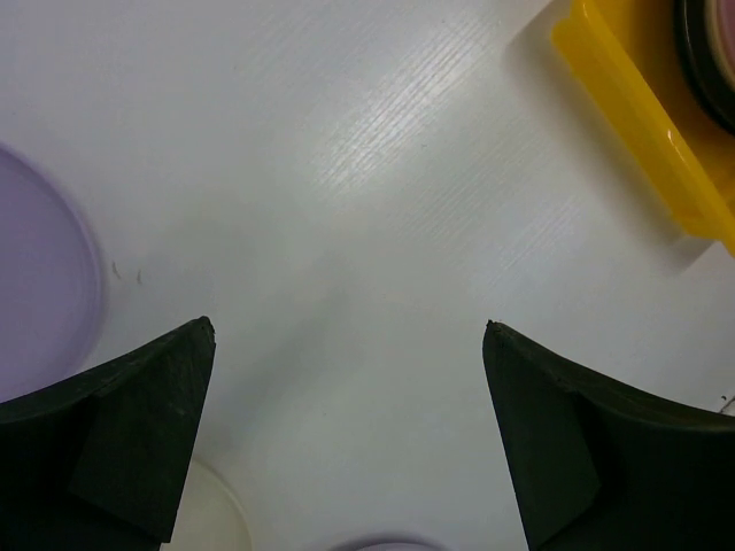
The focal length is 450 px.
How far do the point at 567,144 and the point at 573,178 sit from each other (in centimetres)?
2.8

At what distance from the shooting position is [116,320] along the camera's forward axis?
32.6 centimetres

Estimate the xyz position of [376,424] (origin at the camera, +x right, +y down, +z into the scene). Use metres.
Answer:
(0.004, 0.123, 0.372)

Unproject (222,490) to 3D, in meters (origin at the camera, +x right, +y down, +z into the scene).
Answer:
(-0.119, 0.171, 0.356)

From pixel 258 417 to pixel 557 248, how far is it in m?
0.279

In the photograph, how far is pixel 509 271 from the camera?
0.369 meters

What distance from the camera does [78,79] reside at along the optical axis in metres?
0.296

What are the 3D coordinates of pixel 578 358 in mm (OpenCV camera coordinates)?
(182, 73, 394)

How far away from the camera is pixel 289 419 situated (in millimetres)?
359

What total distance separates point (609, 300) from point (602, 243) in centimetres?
5.1

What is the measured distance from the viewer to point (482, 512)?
0.403 m

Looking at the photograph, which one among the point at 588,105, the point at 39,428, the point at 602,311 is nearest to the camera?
the point at 39,428

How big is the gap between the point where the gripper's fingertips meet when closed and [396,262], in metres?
0.207

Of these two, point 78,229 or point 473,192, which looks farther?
point 473,192

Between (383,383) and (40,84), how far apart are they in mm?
321

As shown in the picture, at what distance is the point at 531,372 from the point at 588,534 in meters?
0.034

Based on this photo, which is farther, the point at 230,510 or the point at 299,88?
the point at 230,510

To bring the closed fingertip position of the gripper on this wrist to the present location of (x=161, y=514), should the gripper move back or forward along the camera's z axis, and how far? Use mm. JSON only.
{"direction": "back", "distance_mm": 40}

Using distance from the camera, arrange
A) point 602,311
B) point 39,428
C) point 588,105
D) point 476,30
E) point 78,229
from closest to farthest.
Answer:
1. point 39,428
2. point 78,229
3. point 476,30
4. point 588,105
5. point 602,311

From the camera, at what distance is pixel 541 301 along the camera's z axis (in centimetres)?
37.9

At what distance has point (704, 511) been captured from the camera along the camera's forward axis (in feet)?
0.187

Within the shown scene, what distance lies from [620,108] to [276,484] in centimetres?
39.9

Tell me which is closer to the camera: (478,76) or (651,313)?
(478,76)

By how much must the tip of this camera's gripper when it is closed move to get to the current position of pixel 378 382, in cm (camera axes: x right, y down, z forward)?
(1.2, 6.8, 21.7)

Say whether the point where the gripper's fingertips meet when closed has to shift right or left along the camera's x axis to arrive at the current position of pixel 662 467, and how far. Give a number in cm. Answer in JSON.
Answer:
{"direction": "right", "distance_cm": 4.6}

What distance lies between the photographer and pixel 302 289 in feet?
1.126

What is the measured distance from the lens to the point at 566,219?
1.216 feet
